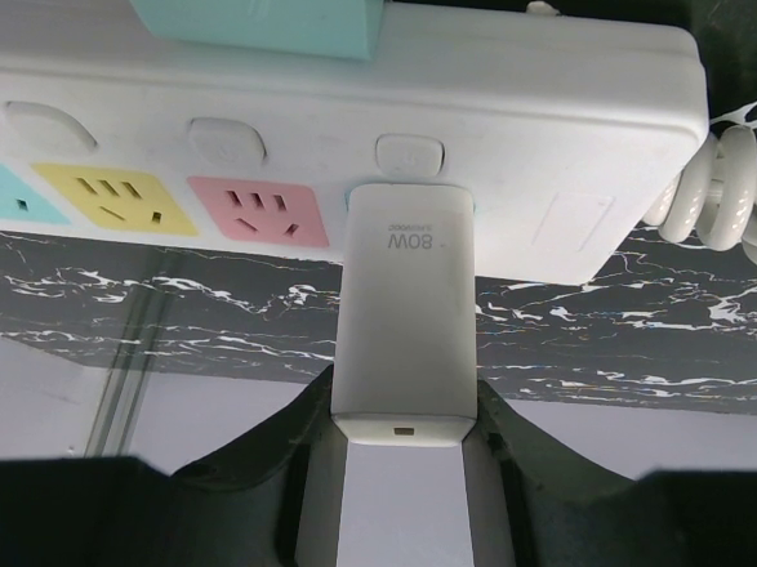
If the white power strip @ (562, 119) is towed to the right on screen, is it being pulled toward the teal plug @ (325, 22)?
Answer:
no
Which side of the white power strip @ (562, 119) needs a block so the teal plug @ (325, 22) can't slide sideways into it, left or right, from the camera's view?
Answer:
left
